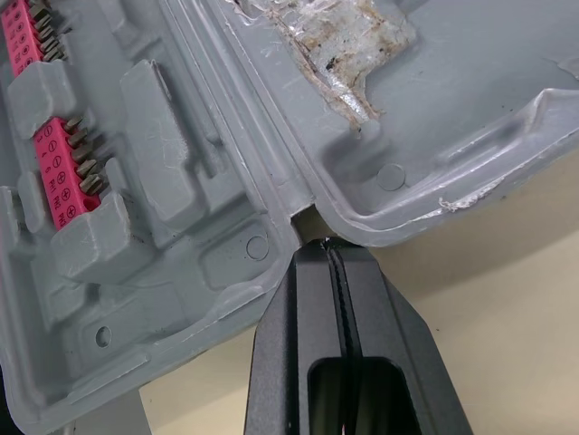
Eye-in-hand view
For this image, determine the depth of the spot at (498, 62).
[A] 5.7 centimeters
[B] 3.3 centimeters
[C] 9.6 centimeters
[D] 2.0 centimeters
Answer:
C
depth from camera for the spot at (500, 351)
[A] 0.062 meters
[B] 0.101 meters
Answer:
B
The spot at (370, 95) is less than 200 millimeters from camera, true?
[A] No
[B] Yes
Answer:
B
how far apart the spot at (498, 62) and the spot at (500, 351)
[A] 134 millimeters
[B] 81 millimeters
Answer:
B
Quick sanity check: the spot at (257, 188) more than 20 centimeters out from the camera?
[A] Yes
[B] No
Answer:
B
